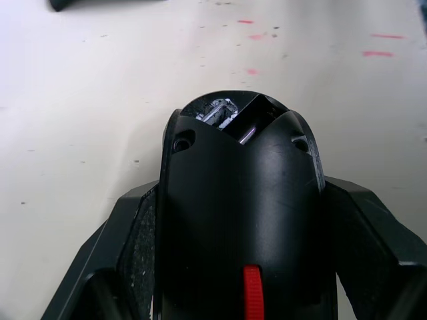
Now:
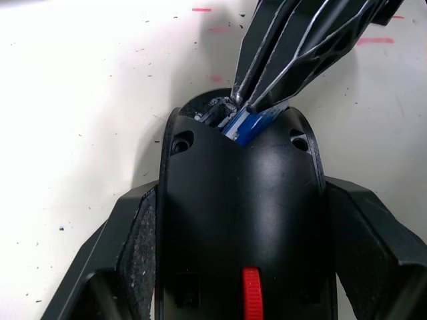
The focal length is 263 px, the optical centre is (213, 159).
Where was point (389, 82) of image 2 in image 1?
[385, 85]
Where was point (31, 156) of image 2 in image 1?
[113, 111]
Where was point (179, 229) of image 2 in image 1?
moved
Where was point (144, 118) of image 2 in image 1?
[196, 93]
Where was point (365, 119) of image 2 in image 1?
[363, 110]
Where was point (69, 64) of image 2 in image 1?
[143, 51]
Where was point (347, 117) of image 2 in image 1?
[349, 107]
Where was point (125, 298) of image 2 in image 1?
on the gripper
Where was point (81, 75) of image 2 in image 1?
[152, 60]
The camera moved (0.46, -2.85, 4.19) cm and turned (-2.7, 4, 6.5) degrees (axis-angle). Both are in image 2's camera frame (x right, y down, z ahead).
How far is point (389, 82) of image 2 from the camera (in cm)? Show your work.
Same point in image 1: (385, 85)
Lens distortion: small
Corrected for the turn = (385, 85) rotated by (2.7, -4, -6.5) degrees = (353, 57)
Disparity in x = 353 - 389 = -36 px
Pixels from centre = 353 - 213 = 140 px
Depth = (focal length × move right - pixels from centre × move ahead) / disparity = (263 × 0.46 - 140 × 4.19) / (-36) = (120.98 - 586.6) / (-36) = -465.62 / (-36) = 12.9 cm
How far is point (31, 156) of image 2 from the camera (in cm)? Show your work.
Same point in image 1: (113, 111)
Lens distortion: small
Corrected for the turn = (113, 111) rotated by (2.7, -4, -6.5) degrees = (85, 110)
Disparity in x = 85 - 31 = 54 px
Pixels from centre = 85 - 213 = -128 px
Depth = (focal length × move right - pixels from centre × move ahead) / disparity = (263 × 0.46 - (-128) × 4.19) / 54 = (120.98 - (-536.32)) / 54 = 657.3 / 54 = 12.2 cm
